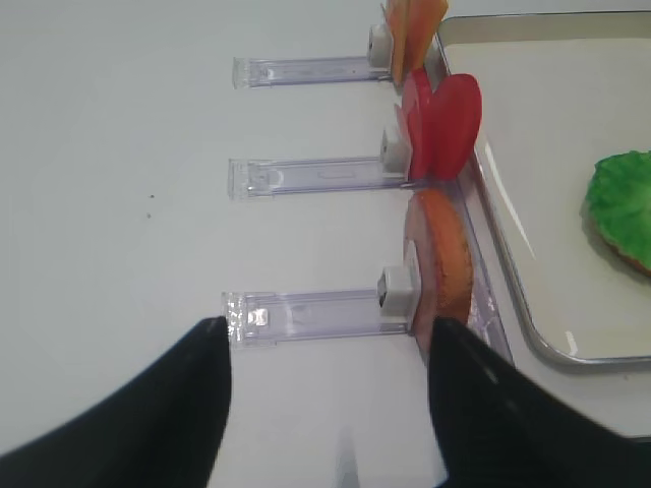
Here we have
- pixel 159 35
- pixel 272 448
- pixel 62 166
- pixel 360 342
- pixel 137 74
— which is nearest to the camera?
pixel 272 448

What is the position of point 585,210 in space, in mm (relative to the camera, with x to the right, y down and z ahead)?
(201, -8, 390)

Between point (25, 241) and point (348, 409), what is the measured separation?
26.9 centimetres

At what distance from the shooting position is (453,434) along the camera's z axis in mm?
101

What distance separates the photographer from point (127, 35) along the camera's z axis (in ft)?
1.747

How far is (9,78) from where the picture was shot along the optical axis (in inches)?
19.31

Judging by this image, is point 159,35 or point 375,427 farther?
point 159,35

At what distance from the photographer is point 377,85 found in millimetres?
482

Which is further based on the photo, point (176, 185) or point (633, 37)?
point (633, 37)

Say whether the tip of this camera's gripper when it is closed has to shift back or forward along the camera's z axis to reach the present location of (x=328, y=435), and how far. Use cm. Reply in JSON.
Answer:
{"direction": "forward", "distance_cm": 17.4}

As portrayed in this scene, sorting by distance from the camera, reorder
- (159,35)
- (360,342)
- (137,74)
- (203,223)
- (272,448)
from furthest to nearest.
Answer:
1. (159,35)
2. (137,74)
3. (203,223)
4. (360,342)
5. (272,448)

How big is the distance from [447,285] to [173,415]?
0.194 meters

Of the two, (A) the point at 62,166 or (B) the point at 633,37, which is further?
(B) the point at 633,37

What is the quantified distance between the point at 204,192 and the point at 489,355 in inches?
13.28

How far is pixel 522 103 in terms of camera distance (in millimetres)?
462

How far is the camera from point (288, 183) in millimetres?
409

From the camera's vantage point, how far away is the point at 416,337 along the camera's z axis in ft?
1.056

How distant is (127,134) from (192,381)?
0.398 meters

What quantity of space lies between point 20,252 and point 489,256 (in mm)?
345

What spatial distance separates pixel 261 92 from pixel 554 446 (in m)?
0.447

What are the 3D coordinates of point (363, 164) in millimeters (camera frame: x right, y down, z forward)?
(31, -48, 421)

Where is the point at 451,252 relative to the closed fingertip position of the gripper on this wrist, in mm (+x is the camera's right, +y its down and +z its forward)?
(63, -12, 136)

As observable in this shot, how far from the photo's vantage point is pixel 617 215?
0.364 m

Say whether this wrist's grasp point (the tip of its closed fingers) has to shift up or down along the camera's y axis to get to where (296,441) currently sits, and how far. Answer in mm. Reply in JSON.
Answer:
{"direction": "down", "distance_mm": 101}

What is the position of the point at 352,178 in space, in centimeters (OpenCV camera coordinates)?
(2.1, -3.6, 41.2)

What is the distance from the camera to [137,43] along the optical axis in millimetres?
524

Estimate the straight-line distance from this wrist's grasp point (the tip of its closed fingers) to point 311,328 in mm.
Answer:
218
